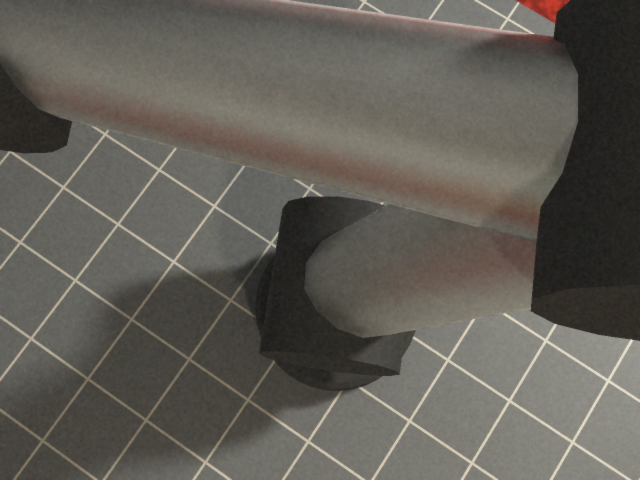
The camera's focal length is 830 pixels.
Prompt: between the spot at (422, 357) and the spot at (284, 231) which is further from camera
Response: spot at (422, 357)

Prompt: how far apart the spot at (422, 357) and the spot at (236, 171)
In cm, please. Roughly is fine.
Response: 21

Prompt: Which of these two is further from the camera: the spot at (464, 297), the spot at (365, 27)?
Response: spot at (464, 297)

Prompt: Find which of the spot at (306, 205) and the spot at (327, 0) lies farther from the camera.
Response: spot at (327, 0)

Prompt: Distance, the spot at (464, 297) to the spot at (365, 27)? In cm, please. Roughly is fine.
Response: 13

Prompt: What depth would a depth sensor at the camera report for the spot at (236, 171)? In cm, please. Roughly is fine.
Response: 68

